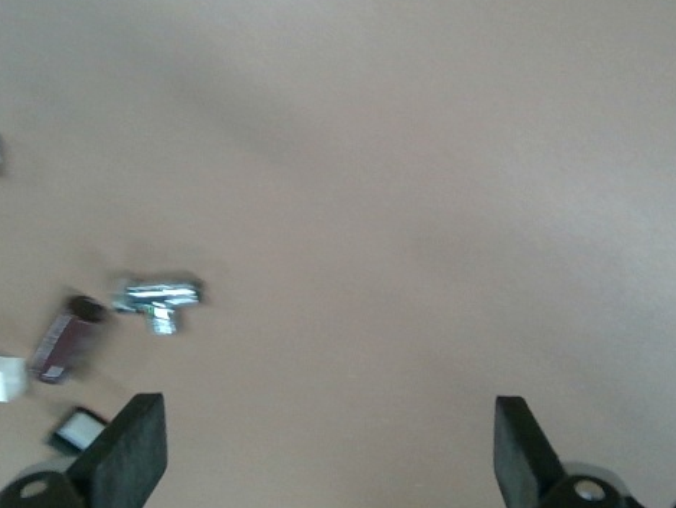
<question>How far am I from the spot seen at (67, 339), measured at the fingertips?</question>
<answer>The separation between the fingertips and the spot seen at (67, 339) measures 11.9in.</answer>
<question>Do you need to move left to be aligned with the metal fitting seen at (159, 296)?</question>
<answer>Yes</answer>
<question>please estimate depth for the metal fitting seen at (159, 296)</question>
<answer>From the lens, the metal fitting seen at (159, 296) is about 15.2in away.</answer>
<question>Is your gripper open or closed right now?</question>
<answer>Your gripper is open.</answer>
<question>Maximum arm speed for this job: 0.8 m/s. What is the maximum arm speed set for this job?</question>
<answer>The maximum arm speed is 0.8 m/s.</answer>
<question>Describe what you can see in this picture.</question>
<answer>A slightly blurry view of a plain beige surface shows a shiny silver T-shaped metal piece, a dark reddish-brown bottle-like object with a dark top, a white object at the left edge and a dark object with a pale face, with two black gripper fingers at the bottom.</answer>
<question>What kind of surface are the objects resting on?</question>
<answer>A plain, smooth beige surface</answer>
